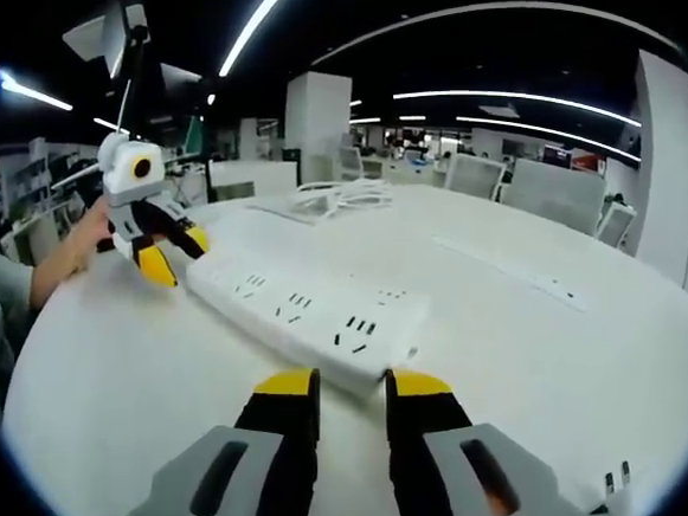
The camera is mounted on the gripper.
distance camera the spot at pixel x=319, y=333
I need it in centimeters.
14.7 cm
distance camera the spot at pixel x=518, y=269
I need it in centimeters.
27.8 cm
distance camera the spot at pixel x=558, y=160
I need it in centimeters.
271.1 cm
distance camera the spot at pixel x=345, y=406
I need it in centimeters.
12.0 cm
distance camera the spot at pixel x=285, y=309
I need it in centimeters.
16.6 cm
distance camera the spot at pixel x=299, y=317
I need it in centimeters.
15.9 cm
